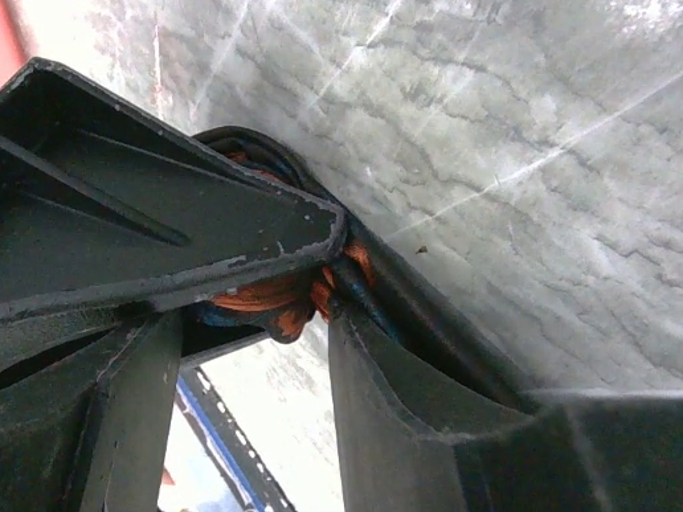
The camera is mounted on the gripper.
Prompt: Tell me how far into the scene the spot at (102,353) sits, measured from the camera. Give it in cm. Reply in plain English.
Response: From where the picture was taken, the spot at (102,353) is about 9.5 centimeters away.

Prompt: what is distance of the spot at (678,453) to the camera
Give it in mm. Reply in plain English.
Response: The estimated depth of the spot at (678,453) from the camera is 34 millimeters.

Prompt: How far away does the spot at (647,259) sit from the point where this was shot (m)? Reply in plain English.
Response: The distance between the lens and the spot at (647,259) is 0.084 meters.

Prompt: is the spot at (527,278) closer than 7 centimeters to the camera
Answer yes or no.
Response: No

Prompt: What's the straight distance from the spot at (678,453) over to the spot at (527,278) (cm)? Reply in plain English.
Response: A straight line from the spot at (678,453) to the spot at (527,278) would be 7.1 centimeters long.

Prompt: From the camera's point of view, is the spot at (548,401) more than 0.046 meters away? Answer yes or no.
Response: Yes

